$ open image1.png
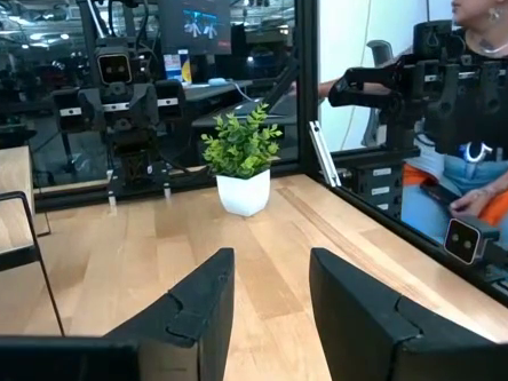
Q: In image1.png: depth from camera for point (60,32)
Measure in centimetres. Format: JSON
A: {"answer_cm": 323}
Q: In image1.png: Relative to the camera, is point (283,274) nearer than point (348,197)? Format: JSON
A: {"answer": true}
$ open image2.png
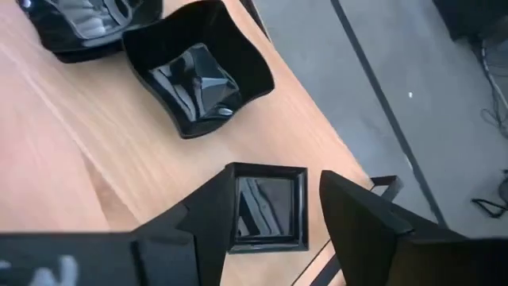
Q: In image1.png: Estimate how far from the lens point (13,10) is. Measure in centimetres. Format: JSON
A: {"answer_cm": 308}
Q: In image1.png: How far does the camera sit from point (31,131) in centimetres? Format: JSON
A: {"answer_cm": 334}
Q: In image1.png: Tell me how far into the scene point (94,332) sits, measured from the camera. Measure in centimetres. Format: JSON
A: {"answer_cm": 36}
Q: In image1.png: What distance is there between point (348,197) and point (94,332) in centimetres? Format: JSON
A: {"answer_cm": 46}
